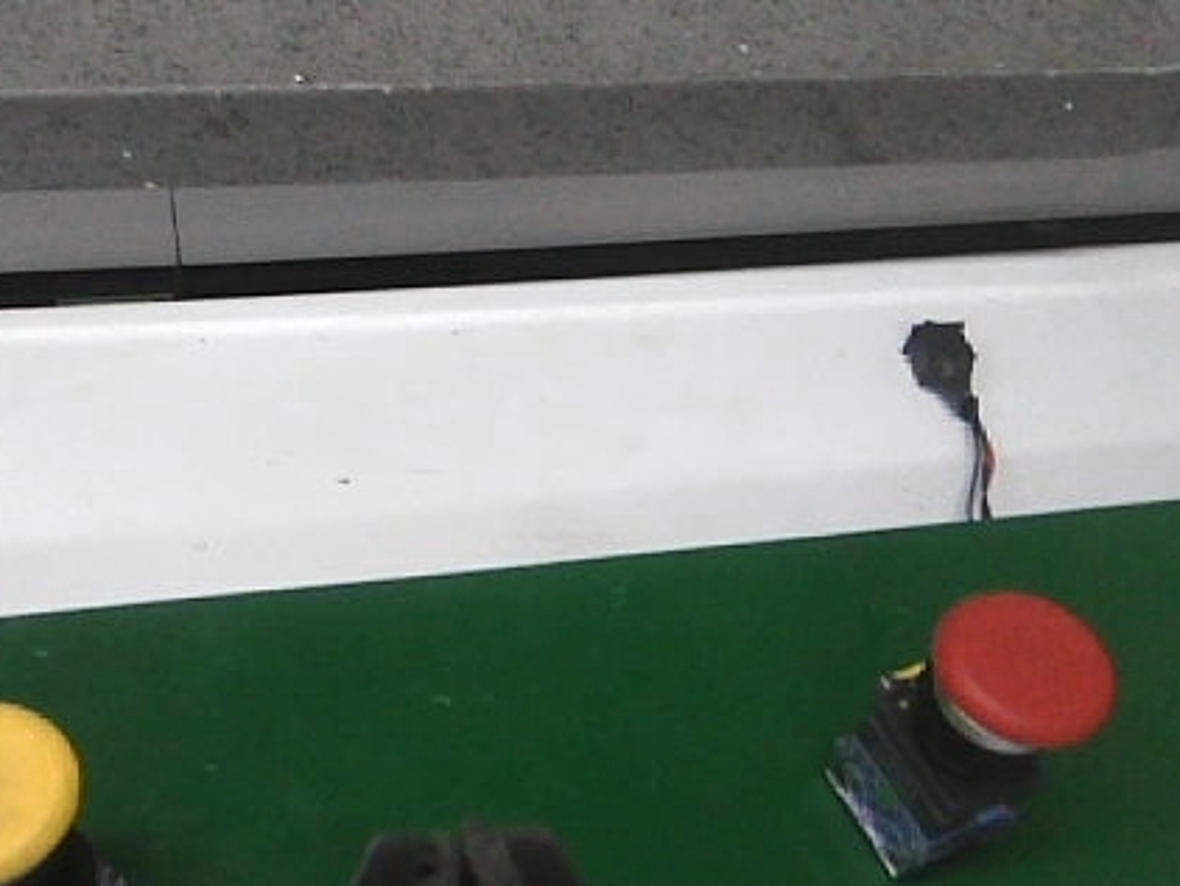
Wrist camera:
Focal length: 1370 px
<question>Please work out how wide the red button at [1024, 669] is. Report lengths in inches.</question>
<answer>Close to 1.5 in.</answer>
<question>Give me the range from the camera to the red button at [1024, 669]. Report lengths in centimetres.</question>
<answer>Roughly 29.4 cm from the viewpoint.</answer>
